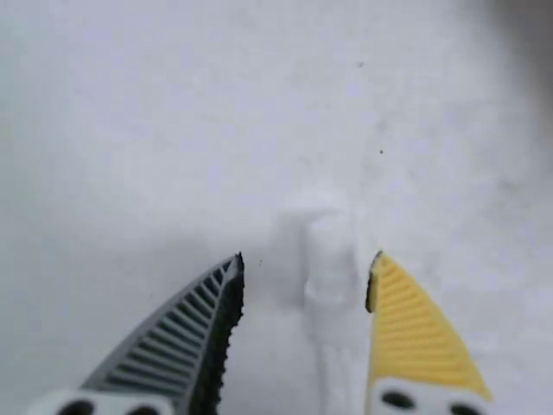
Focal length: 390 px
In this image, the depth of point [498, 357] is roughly 16.5 cm.
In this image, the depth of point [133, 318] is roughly 16.7 cm.
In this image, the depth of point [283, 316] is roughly 16.4 cm.
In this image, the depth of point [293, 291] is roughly 16.0 cm.
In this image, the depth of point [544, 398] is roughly 17.3 cm.
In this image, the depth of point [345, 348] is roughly 16.4 cm.
